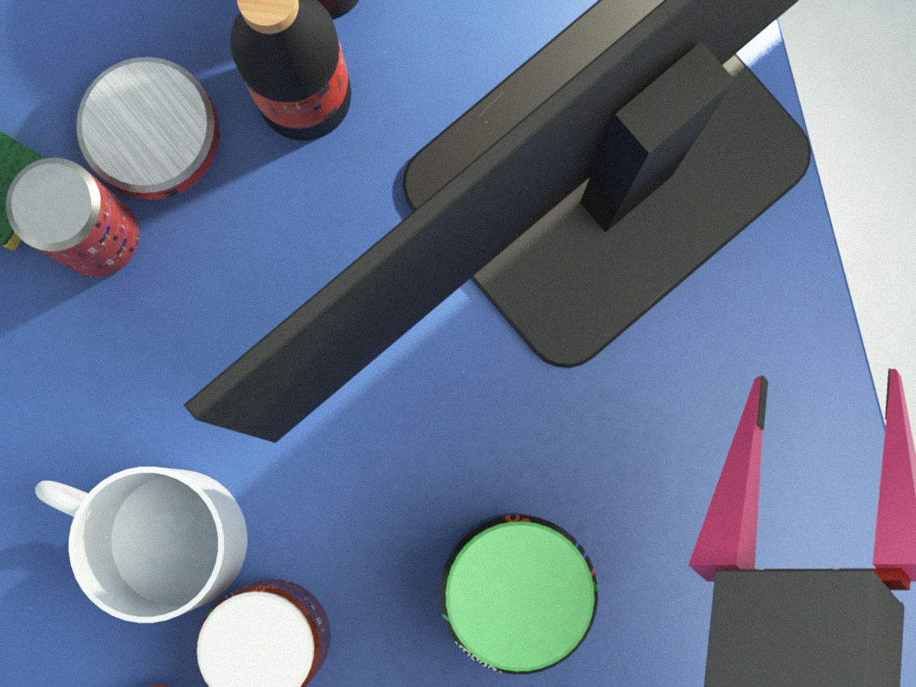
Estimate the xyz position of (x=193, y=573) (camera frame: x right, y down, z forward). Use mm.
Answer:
(-164, 143, 1153)

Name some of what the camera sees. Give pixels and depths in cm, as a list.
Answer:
- can [148, 128]: 114.5 cm

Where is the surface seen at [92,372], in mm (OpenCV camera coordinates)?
(-229, 18, 1168)

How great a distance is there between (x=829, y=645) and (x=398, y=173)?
494 millimetres

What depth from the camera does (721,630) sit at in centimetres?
81.5

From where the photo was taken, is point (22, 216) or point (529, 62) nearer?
point (22, 216)

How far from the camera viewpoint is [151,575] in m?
1.153

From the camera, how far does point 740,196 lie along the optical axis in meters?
1.166

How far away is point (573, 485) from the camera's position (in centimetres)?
116.1

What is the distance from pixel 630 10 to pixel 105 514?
45.2 cm

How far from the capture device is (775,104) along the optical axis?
3.841 ft

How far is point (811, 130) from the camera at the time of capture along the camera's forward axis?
2.097 m

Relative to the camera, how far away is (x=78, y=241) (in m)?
1.043

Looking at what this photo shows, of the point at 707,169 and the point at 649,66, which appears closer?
the point at 649,66

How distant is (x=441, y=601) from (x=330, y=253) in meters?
0.257

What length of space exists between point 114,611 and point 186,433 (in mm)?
156

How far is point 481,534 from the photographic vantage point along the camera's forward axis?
3.327 feet

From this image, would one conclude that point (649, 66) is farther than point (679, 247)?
No
